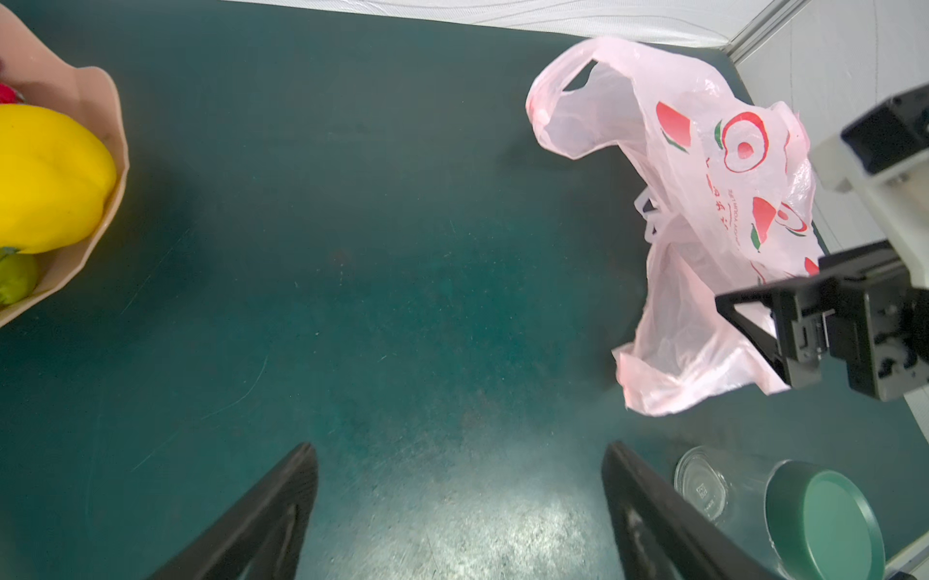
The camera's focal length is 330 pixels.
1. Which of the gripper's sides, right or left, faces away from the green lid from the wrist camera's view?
left
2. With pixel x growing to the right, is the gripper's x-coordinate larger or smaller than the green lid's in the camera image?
smaller
